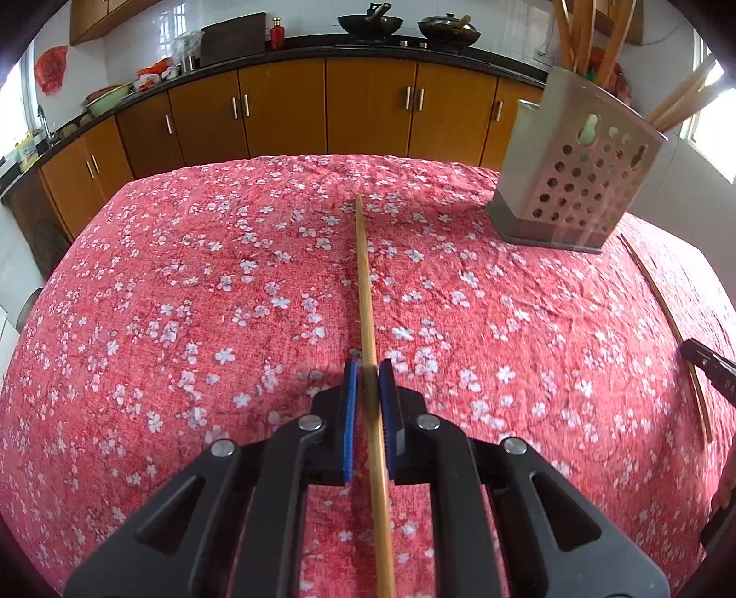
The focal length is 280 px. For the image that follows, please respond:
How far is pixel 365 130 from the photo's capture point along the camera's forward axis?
1098 millimetres

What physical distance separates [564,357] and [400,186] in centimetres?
19.3

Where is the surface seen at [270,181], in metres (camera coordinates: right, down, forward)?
(-0.091, -0.112, 0.241)

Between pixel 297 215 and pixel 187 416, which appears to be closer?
pixel 187 416

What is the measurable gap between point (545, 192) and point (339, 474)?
0.682 feet

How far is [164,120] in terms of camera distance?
888mm

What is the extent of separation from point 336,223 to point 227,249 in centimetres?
8.1

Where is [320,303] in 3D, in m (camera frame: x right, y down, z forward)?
(-0.025, 0.002, 0.154)

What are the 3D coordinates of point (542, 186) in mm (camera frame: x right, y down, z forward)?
(123, -80, 159)

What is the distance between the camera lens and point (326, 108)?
1.00m

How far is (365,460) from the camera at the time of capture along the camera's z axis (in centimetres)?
10.4

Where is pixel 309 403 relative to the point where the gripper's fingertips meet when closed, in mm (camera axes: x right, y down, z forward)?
(-25, 11, -12)

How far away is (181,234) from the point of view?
7.53 inches

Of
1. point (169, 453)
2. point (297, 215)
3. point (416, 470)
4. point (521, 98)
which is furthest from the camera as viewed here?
point (521, 98)

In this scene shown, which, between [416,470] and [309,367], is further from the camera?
[309,367]

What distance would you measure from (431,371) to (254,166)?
0.27m

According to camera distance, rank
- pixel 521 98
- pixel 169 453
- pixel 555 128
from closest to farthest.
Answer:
pixel 169 453 < pixel 555 128 < pixel 521 98

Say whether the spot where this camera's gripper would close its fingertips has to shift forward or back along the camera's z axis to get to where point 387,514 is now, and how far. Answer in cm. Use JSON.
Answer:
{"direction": "back", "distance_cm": 4.5}

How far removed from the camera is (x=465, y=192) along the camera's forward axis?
0.793 feet

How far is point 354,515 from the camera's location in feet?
0.29

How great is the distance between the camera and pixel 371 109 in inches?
40.05

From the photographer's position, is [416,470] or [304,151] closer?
[416,470]

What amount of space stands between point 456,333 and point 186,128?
4.835ft

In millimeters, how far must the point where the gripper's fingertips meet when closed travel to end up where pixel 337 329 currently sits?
28

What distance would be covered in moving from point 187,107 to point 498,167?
1561 millimetres

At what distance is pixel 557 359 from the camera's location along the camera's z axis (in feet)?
0.44

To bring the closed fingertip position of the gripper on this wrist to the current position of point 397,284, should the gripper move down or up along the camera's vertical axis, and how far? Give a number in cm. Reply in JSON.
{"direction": "up", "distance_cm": 4.4}
